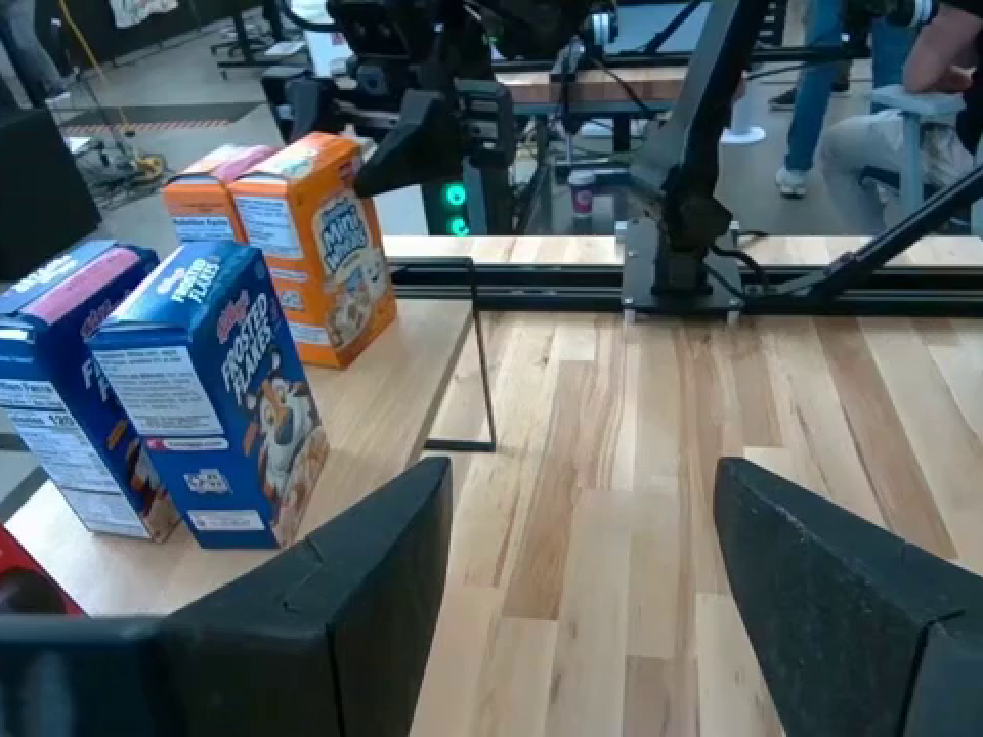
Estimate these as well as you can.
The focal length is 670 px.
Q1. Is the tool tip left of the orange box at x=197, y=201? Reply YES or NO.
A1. NO.

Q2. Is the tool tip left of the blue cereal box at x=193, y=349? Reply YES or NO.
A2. NO.

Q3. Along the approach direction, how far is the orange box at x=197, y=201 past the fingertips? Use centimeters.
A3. 27.8 centimeters.

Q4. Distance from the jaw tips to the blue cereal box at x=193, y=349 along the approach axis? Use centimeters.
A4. 13.3 centimeters.

